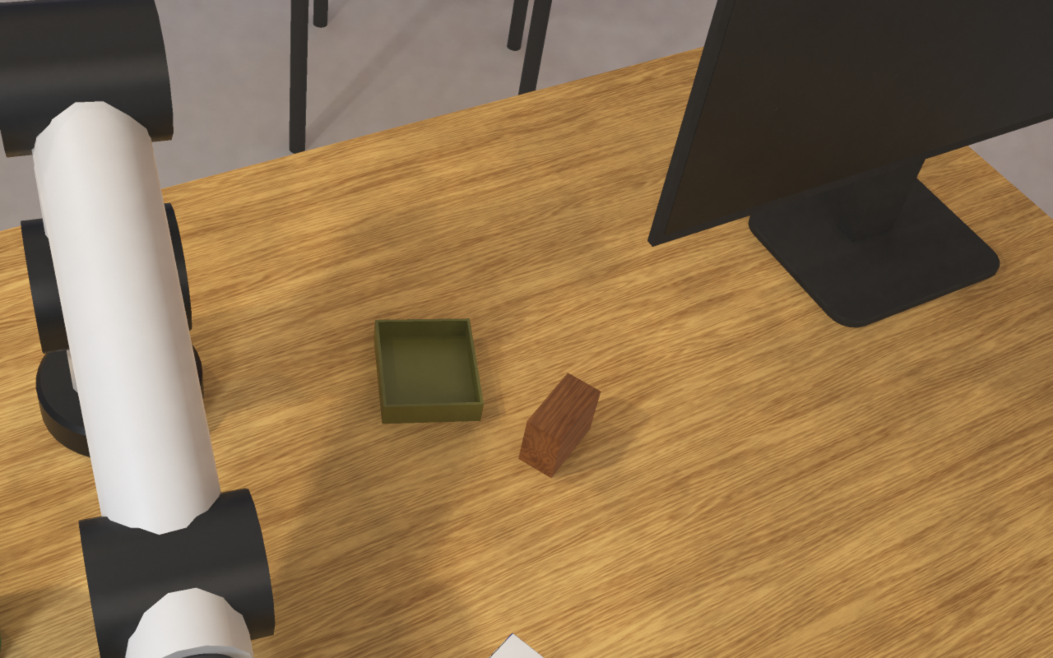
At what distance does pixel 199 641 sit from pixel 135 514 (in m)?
0.09

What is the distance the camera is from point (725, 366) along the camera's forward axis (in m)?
1.17

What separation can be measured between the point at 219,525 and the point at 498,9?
2.01m

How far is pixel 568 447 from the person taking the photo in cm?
105.9

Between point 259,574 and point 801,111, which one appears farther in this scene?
point 801,111

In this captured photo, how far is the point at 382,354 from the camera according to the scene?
1.12 m

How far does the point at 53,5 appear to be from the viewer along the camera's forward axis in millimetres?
814

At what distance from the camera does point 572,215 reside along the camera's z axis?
1.28 m

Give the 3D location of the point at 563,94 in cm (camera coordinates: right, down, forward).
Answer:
(4.0, -25.3, 140.7)

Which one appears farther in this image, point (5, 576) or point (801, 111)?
point (801, 111)

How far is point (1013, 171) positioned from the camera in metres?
2.53

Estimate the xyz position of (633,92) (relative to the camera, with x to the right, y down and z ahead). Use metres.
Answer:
(0.117, -0.259, 1.428)

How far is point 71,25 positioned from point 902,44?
651mm

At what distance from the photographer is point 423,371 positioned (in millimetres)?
1111

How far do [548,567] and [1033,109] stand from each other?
0.68 m

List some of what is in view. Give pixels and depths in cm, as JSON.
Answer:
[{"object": "tray", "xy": [427, 371], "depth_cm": 111.2}, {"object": "block", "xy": [558, 424], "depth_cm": 103.2}]

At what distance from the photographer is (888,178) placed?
1.24 metres

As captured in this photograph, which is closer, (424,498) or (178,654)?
(178,654)
